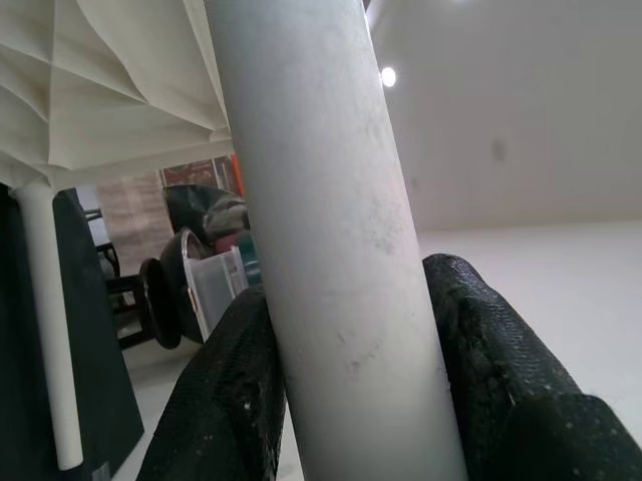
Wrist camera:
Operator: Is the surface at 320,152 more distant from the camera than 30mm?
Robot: Yes
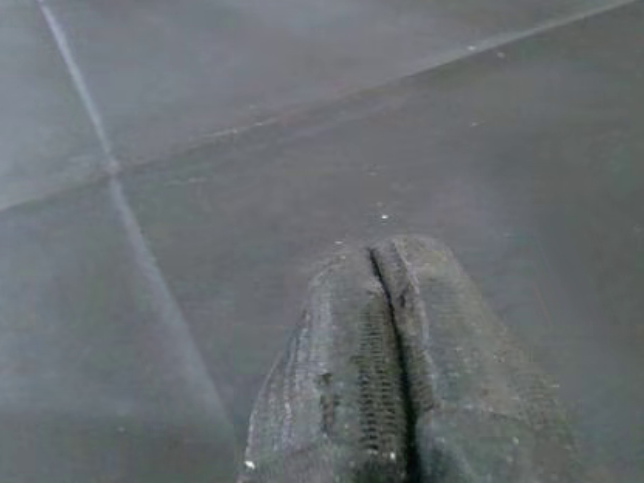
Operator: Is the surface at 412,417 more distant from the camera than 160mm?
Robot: No
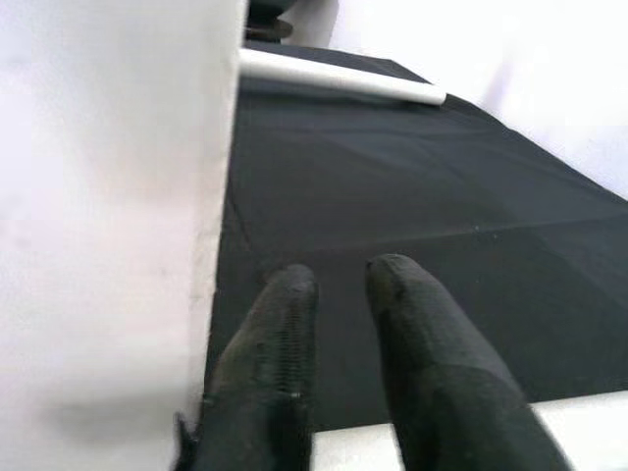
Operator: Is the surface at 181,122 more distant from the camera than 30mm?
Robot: Yes
